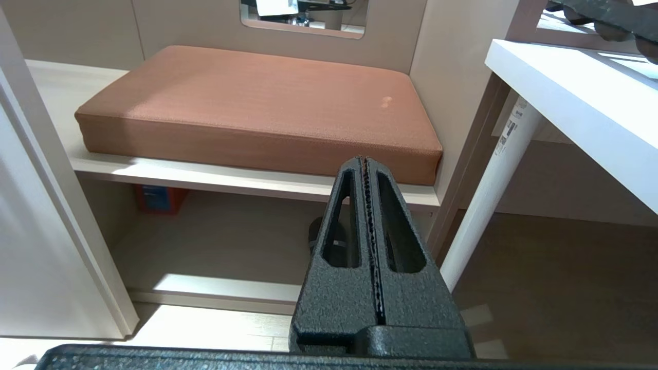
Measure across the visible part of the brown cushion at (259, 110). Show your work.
Physical span ≈ 64.6 cm
Edge pixels: (96, 94), (432, 128)
Apparent span = √((432 − 96)² + (128 − 94)²) = 338 px
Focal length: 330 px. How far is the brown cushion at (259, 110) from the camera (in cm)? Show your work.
Depth = focal length × physical span ÷ apparent span = 330 × 64.6 ÷ 338 = 63.1 cm
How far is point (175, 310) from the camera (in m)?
0.819
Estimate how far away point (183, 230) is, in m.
0.934
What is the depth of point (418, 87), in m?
0.830
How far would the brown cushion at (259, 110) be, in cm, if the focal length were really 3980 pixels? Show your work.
Depth = focal length × physical span ÷ apparent span = 3980 × 64.6 ÷ 338 = 760.7 cm
